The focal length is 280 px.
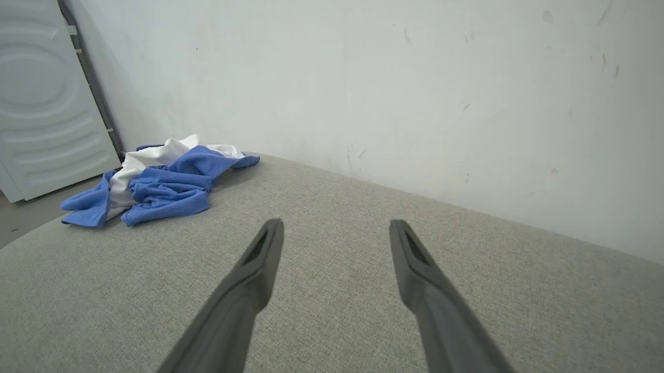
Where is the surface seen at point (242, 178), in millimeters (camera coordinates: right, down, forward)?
(-156, -14, 490)

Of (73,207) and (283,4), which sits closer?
(73,207)

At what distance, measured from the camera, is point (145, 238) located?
0.345 m

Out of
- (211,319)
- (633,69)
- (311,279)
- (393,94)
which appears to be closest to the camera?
(211,319)

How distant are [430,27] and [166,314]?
51.6 cm

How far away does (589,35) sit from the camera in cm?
33.7

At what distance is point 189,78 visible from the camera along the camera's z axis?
87.1 centimetres

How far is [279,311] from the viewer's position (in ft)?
0.787

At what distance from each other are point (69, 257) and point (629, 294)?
616 millimetres

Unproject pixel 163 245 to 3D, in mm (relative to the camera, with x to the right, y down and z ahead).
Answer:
(-200, 70, 329)

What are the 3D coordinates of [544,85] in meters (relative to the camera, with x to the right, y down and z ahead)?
(0.303, -0.145, 0.387)

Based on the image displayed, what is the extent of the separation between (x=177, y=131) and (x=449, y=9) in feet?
3.269

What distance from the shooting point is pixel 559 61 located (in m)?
0.366

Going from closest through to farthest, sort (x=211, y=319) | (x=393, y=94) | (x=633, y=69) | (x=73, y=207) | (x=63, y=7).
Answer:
(x=211, y=319) → (x=633, y=69) → (x=73, y=207) → (x=393, y=94) → (x=63, y=7)

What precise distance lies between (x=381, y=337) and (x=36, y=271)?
1.324 feet

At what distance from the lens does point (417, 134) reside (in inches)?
20.87

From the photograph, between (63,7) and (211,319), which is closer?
(211,319)

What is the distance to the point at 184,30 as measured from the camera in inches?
31.10

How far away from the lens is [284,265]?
28.6 centimetres

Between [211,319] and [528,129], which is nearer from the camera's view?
[211,319]

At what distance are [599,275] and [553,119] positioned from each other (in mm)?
231

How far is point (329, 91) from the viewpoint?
60.4 cm

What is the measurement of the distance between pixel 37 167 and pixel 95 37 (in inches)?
25.08
